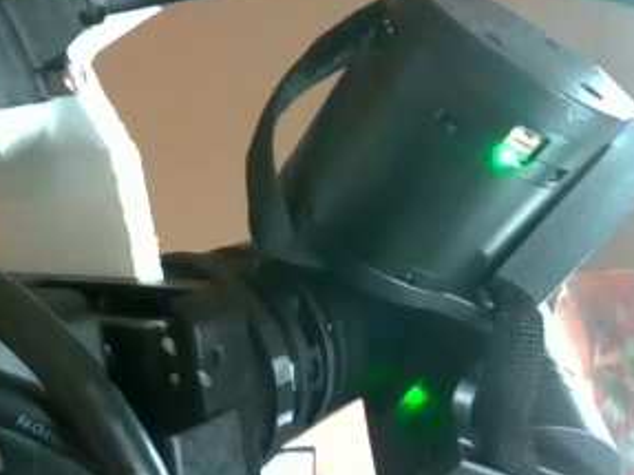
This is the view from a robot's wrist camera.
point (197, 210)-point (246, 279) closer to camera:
Point (246, 279)
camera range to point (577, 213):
0.177 metres
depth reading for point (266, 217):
0.184 metres
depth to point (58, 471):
0.105 metres
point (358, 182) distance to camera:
0.170 metres
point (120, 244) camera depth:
0.131 metres
